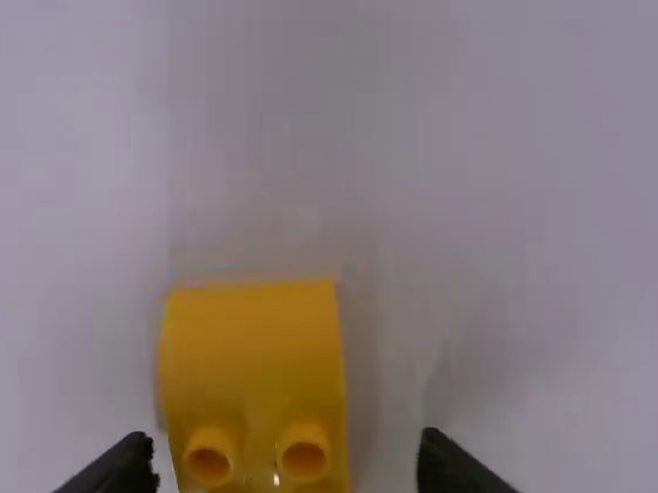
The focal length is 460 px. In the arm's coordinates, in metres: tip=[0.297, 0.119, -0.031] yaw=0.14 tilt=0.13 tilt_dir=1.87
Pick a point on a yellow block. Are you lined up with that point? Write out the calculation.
Yellow block: at (256, 366)
Going straight down, the gripper lands at: (286, 456)
Gap right in the picture ≈ -0.005 m
Gap up in the picture ≈ 0.028 m
Picture right, in the arm's axes = (cos(yaw), sin(yaw)) = (cos(0.14), sin(0.14)) = (0.990, 0.140)
Picture up, in the arm's axes = (-sin(yaw), cos(yaw)) = (-0.140, 0.990)
Move = gap right × picture right + gap up × picture up = -0.005 × (0.990, 0.140) + 0.028 × (-0.140, 0.990) = (-0.009, 0.027) m
Goal = tip + move = (0.297, 0.119) + (-0.009, 0.027) = (0.288, 0.146) m
Length of the move = √((-0.009)² + 0.027²) = 0.028 m
Lined up (within 0.02 m)? 0.028 ≥ 0.02, so no
